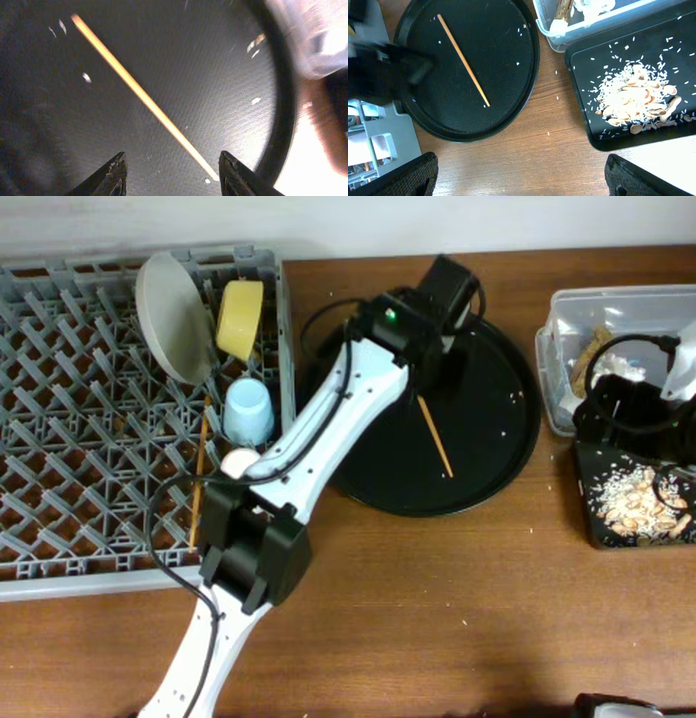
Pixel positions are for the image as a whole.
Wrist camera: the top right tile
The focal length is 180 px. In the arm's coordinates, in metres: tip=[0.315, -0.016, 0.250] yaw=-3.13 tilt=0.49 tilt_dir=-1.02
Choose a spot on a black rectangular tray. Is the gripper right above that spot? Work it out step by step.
Black rectangular tray: pixel (631, 87)
Where the gripper would land: (556, 113)
Offset right in the image ≈ 0.130 m
Offset up in the image ≈ 0.052 m
Image right, in the arm's axes = (cos(yaw), sin(yaw)) = (cos(-3.13), sin(-3.13)) = (-1.000, -0.012)
Image up, in the arm's axes = (-sin(yaw), cos(yaw)) = (0.012, -1.000)
Move = offset right × image right + offset up × image up = 0.130 × (-1.000, -0.012) + 0.052 × (0.012, -1.000) = (-0.129, -0.054) m
Target = tip + move = (0.315, -0.016) + (-0.129, -0.054) = (0.186, -0.070) m
Distance to move = √((-0.129)² + (-0.054)²) = 0.140 m
Lined up (within 0.02 m)? 0.140 ≥ 0.02, so no
